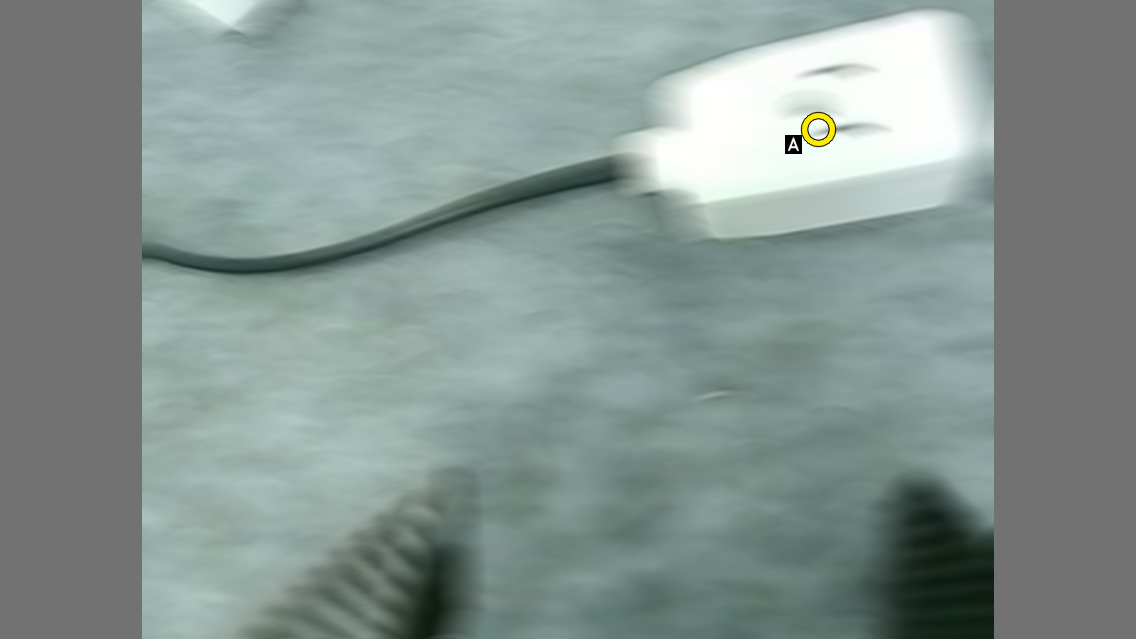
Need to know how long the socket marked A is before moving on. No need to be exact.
Estimated 6 cm.
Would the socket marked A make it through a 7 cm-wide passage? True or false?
True.
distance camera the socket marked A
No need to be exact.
The camera is 15 cm from the socket marked A.
